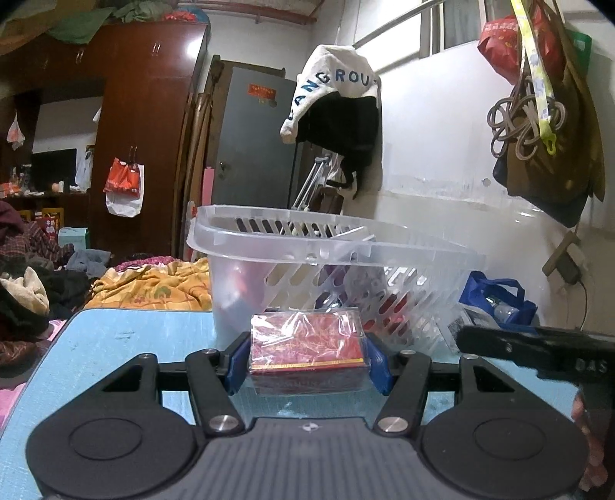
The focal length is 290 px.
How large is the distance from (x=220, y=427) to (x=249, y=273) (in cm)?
13.4

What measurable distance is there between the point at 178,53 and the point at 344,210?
1967mm

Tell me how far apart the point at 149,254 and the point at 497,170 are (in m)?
2.431

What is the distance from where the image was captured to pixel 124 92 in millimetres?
1662

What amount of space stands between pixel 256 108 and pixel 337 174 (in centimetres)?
153.1

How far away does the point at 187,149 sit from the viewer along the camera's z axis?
2.298 meters

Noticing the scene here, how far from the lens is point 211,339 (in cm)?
28.6

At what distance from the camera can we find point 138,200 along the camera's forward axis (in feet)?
6.471

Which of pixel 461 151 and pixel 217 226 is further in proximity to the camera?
pixel 461 151

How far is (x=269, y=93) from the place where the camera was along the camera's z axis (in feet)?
7.767

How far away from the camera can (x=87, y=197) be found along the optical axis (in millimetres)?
1856

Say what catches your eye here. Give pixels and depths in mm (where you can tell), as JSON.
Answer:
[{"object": "clear basket", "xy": [277, 245]}, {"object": "red box", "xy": [306, 352], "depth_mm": 128}]

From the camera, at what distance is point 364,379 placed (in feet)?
0.410

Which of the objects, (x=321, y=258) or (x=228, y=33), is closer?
(x=321, y=258)

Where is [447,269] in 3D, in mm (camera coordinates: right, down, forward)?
(126, -4, 236)

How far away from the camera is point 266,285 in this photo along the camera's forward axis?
0.192 meters

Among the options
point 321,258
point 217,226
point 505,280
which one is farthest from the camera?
point 505,280

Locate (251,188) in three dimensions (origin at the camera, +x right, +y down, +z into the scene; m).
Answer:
(-0.537, -0.816, 2.654)
